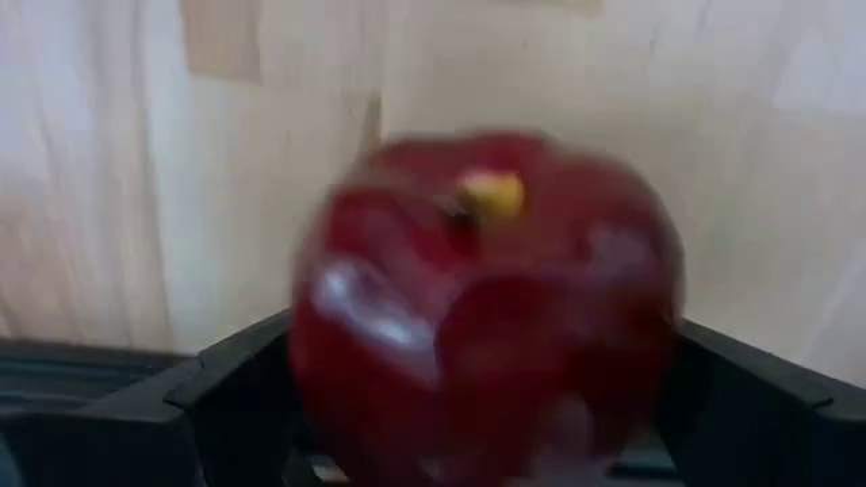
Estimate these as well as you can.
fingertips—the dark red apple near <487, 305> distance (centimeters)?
It measures 4.7 cm.
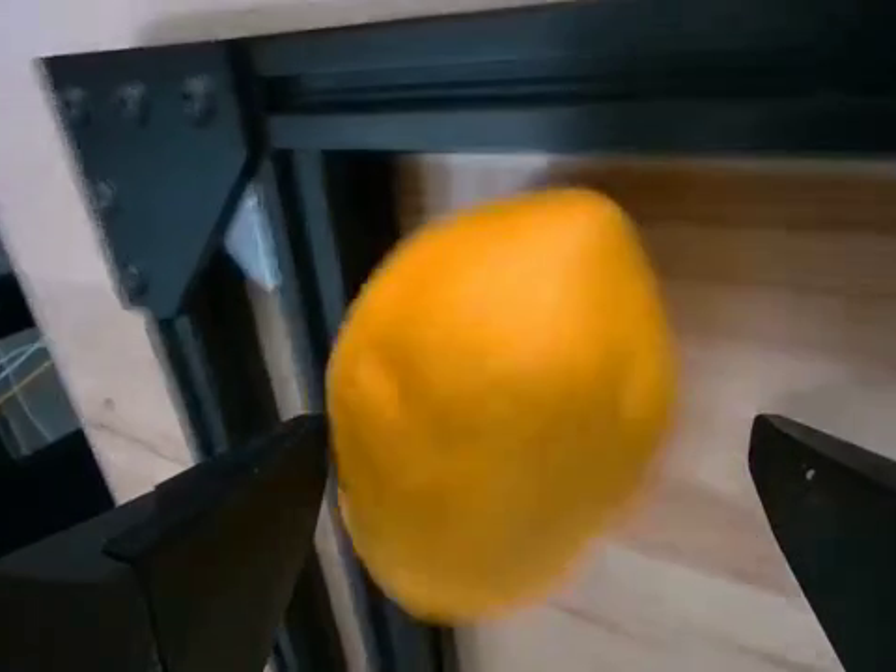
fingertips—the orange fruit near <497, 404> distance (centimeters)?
It measures 3.1 cm.
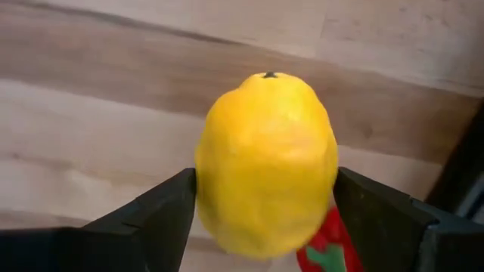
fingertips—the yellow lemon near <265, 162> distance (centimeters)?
It measures 2.5 cm.
